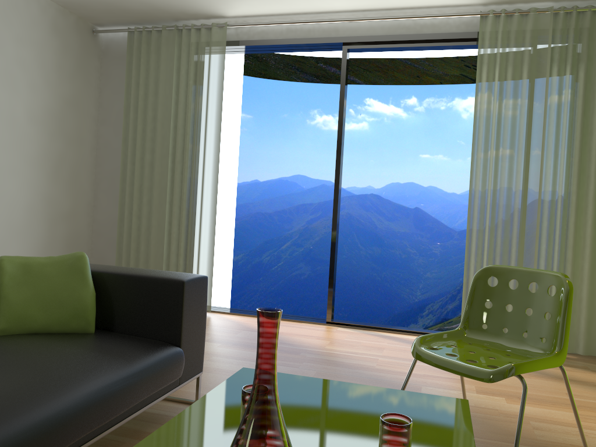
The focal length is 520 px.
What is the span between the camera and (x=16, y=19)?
13.3 feet

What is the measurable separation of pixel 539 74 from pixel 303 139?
6990 mm

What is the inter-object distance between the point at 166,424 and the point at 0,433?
1.33 ft

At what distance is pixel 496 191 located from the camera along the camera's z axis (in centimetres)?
399

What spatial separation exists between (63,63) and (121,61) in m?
0.58

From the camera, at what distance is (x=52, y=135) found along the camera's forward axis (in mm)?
4504

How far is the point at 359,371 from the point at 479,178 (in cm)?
183

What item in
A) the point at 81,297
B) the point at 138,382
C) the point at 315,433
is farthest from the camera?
the point at 81,297

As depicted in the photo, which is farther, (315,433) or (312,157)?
(312,157)

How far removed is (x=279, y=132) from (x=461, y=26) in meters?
6.66

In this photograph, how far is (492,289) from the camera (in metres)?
2.34

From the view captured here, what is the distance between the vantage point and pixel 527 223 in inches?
154

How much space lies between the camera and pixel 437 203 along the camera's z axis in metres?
10.2

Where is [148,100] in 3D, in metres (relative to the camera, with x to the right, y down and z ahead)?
(-1.38, -1.14, 4.77)

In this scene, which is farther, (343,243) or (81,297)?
(343,243)

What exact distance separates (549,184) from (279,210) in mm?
7141

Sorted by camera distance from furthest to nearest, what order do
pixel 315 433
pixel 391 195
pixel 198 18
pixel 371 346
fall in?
pixel 391 195 > pixel 198 18 > pixel 371 346 > pixel 315 433

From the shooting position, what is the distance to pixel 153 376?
197 cm

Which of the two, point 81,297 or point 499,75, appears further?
point 499,75

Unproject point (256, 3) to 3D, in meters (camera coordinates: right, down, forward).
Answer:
(-0.34, -1.79, 4.21)

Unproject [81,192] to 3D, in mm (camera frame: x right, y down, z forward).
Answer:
(-2062, -291, 4909)

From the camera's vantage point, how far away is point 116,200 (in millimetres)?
5019

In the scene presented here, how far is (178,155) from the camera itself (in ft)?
15.4
